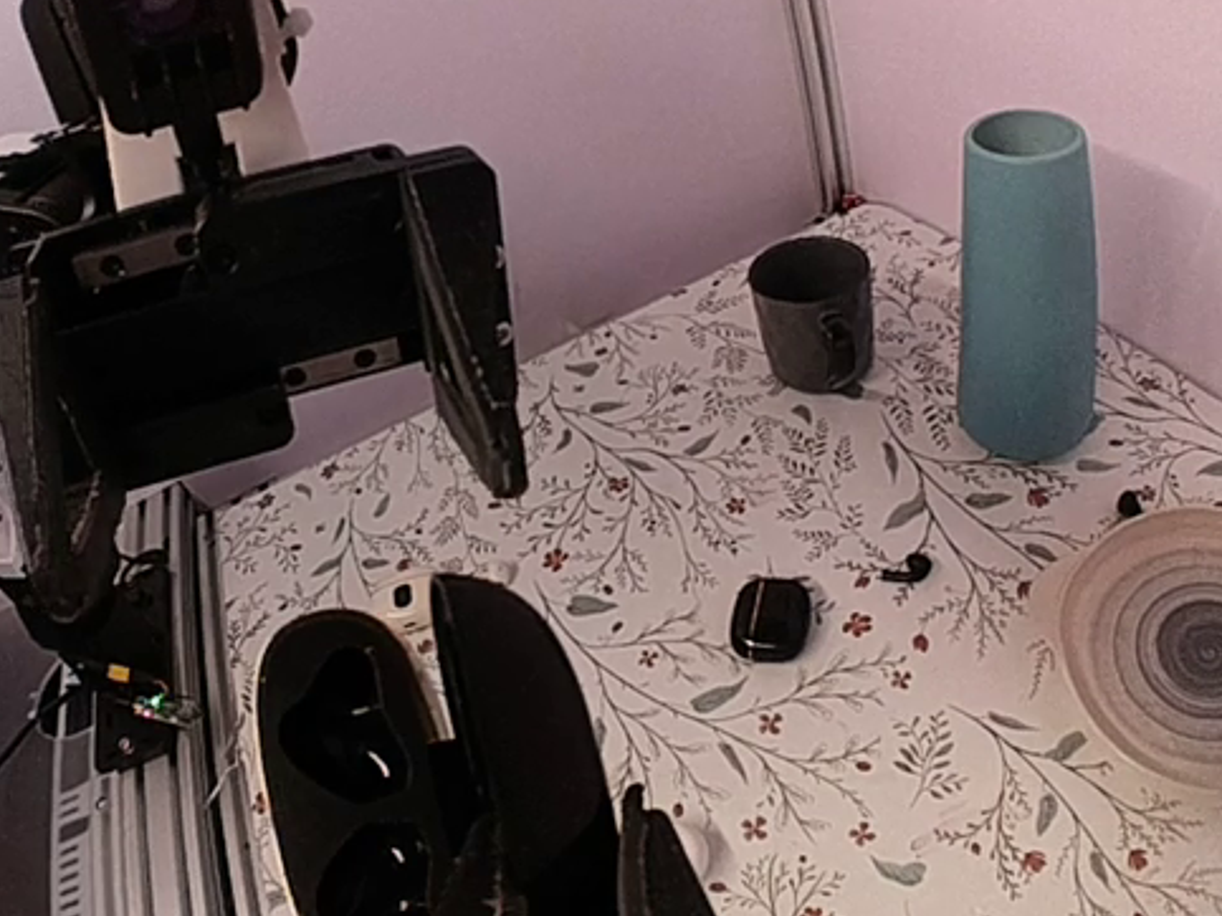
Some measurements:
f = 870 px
Which of the teal vase or the dark cup would come nearer the other if slid rightward in the camera's view? -> The dark cup
If this photo were flipped vertically, which side would the teal vase be on, left or right? -> Right
If a lid made to fit the dark cup were put over the closed black case at (x=770, y=616), would it be too small? -> No
Would someone be mistaken to describe the closed black case at (x=770, y=616) as bigger than the dark cup? -> Yes
